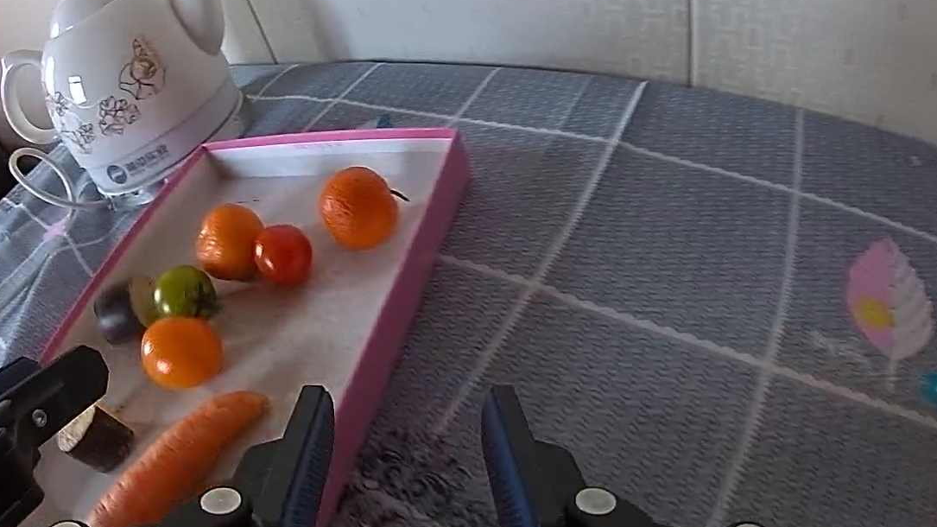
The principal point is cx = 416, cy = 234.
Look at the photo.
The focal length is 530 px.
Could you estimate the x, y, z coordinates of the carrot relative to the camera? I'd like them in centimeters, and the axes are x right, y down, z forward.
Answer:
(-9.3, 8.3, 18.1)
